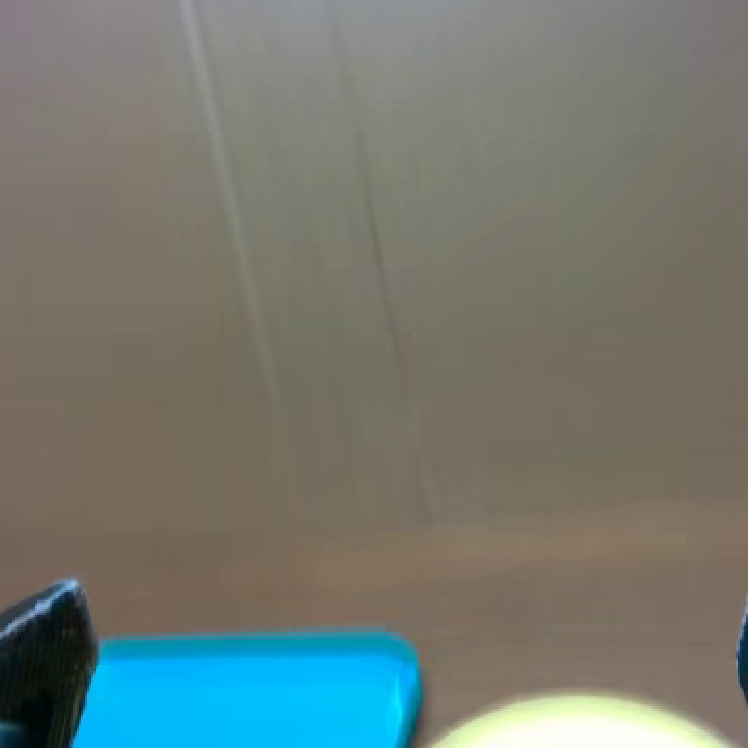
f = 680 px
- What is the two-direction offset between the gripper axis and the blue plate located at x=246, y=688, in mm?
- 121 millimetres left, 331 millimetres down
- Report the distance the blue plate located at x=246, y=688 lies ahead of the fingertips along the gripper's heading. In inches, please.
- ~10.5 inches
